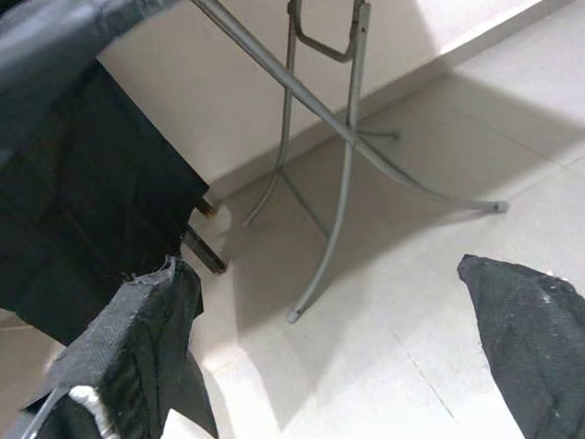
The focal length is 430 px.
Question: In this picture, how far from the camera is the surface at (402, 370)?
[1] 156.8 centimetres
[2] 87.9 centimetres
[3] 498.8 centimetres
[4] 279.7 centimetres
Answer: [2]

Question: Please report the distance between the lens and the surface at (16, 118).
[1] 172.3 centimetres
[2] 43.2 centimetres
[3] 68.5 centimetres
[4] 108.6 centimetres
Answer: [2]

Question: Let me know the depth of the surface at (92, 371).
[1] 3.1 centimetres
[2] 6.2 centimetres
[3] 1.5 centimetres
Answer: [2]

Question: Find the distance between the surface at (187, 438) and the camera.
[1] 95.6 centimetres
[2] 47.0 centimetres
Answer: [1]

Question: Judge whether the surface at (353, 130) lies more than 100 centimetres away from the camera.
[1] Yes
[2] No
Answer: [2]

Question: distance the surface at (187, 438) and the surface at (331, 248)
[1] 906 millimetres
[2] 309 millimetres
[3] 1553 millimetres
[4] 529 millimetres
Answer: [4]

